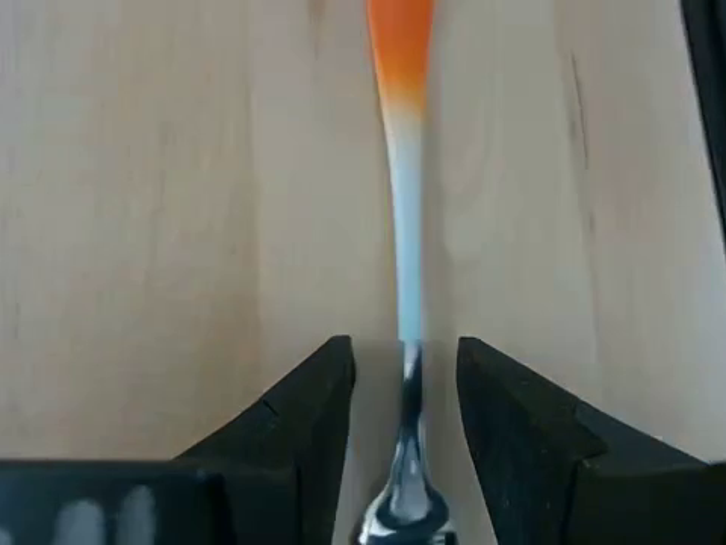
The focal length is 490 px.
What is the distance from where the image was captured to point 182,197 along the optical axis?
0.096 m

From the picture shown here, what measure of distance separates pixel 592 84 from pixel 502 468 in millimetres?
105

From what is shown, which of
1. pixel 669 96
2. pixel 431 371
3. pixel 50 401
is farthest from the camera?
pixel 669 96

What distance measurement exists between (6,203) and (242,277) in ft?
0.144

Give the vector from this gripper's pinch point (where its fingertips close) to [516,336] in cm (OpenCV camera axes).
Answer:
(2.5, -0.5, 0.3)

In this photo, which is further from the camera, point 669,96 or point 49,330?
point 669,96

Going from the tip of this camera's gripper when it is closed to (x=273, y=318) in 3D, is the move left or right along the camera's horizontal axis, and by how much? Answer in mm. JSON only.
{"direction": "left", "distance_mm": 28}

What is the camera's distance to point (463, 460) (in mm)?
105

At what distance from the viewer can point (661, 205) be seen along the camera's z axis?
0.436 ft

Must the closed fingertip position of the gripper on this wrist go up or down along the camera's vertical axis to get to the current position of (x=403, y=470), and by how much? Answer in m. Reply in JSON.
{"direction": "down", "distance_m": 0.021}

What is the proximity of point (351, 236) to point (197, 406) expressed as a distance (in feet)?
0.149

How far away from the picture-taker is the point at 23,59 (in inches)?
3.65

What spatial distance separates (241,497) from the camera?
38 millimetres

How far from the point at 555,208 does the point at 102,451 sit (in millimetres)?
111

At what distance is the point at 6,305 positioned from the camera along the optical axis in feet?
0.280

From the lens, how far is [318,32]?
11.0 cm

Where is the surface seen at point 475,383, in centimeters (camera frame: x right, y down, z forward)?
(2.1, 2.1, 9.0)

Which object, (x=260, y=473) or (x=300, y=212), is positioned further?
(x=300, y=212)

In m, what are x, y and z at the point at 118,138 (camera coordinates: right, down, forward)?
(-0.048, -0.026, 0.095)

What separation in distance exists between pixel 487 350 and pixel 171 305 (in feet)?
0.202

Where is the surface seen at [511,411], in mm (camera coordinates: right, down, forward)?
(23, 21, 76)

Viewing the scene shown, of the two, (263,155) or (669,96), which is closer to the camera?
(263,155)

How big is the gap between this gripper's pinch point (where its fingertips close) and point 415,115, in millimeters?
56

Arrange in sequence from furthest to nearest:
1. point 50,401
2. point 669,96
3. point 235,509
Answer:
point 669,96 > point 50,401 > point 235,509

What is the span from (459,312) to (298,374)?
42mm

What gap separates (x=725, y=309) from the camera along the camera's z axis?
0.133 metres

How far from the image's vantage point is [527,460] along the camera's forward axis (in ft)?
0.233
